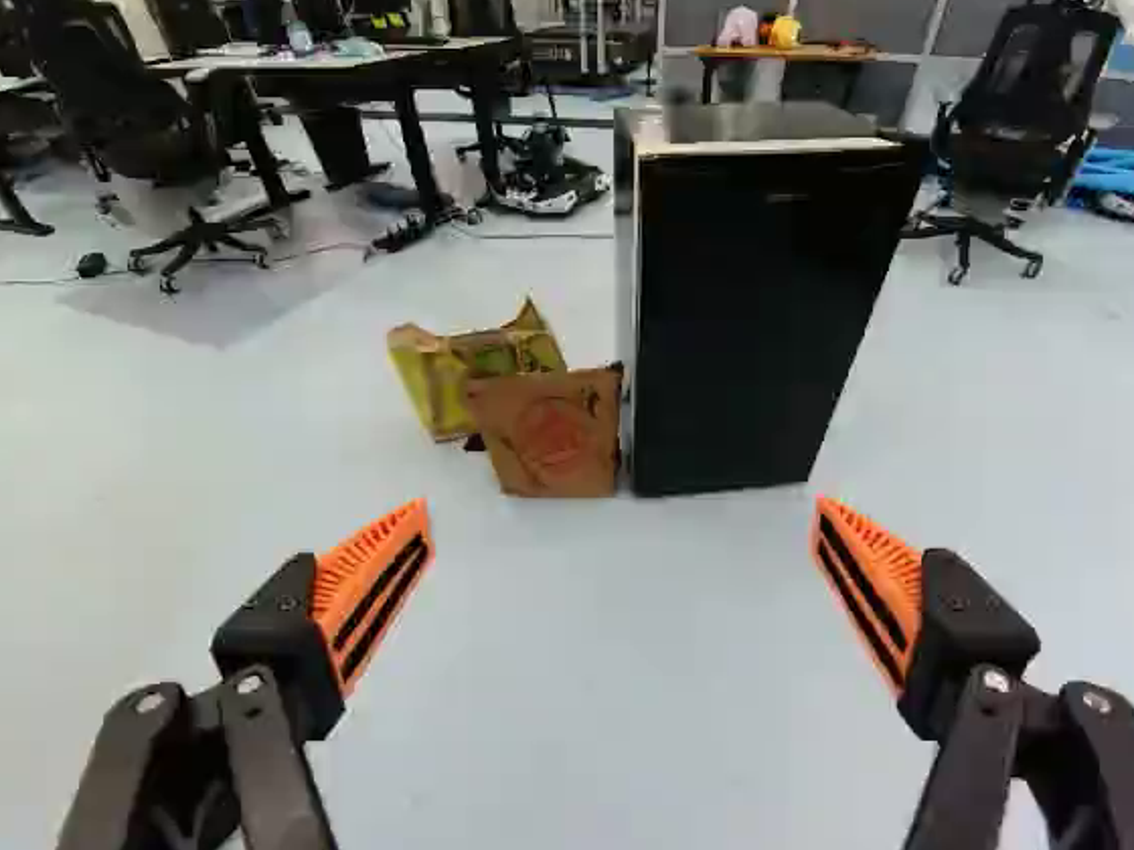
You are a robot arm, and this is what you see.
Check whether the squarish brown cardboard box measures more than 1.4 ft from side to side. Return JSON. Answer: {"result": false}
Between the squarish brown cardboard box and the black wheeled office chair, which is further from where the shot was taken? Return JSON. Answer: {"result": "black wheeled office chair"}
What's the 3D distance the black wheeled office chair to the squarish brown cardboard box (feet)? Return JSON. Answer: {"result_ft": 7.0}
